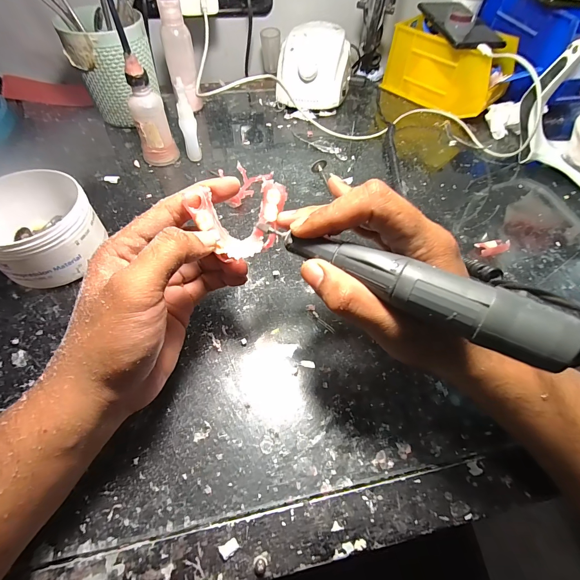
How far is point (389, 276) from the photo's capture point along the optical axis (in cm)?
15.4

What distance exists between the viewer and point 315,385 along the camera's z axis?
0.245 m

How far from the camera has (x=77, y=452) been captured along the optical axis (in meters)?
0.160

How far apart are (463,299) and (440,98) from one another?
478mm

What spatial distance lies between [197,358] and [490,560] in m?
1.046

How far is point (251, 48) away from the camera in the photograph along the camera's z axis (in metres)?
0.518

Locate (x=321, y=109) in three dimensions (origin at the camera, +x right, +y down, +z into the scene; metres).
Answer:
(0.047, -0.270, 0.463)

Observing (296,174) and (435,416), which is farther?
(296,174)

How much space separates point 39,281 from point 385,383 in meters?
0.304

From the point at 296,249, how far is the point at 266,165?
0.848 feet

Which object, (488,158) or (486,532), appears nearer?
(488,158)

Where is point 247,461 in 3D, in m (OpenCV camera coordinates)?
(-0.029, 0.117, 0.213)

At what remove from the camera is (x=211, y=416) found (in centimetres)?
22.7

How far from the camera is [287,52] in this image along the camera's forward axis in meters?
0.441

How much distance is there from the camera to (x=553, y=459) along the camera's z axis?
0.190 meters

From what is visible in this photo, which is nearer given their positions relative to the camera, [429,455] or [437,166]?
[429,455]

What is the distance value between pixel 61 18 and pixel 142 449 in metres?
0.482

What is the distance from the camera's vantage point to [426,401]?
241 mm

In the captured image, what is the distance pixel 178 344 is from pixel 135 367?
0.056 meters

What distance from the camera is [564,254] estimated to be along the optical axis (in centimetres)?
33.1

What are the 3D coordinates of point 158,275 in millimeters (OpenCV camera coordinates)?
(-69, -7, 162)

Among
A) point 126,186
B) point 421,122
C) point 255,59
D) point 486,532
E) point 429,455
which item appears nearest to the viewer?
point 429,455

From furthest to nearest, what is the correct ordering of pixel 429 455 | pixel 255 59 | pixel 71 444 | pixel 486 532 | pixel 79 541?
pixel 486 532
pixel 255 59
pixel 429 455
pixel 79 541
pixel 71 444
